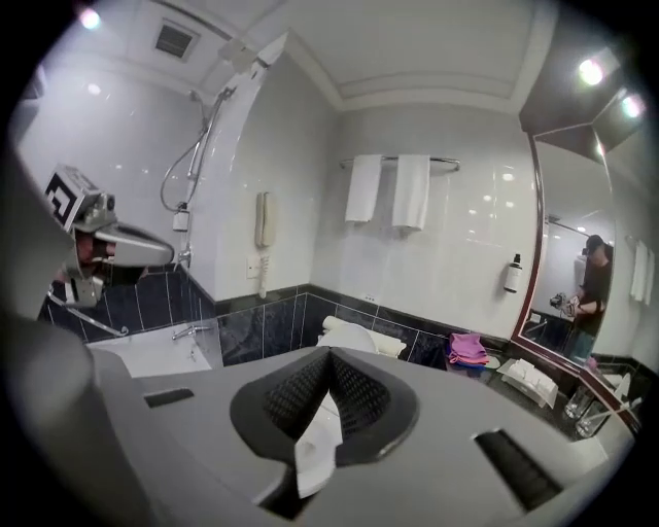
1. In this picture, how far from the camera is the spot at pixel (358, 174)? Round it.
70 cm.
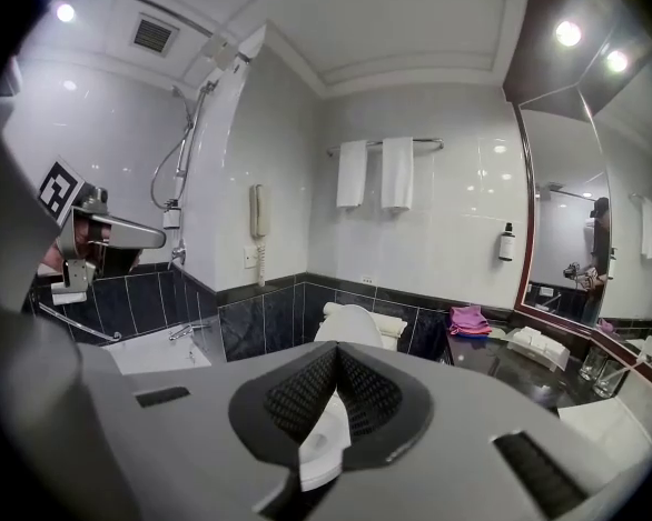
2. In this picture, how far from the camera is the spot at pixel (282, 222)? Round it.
83 cm.
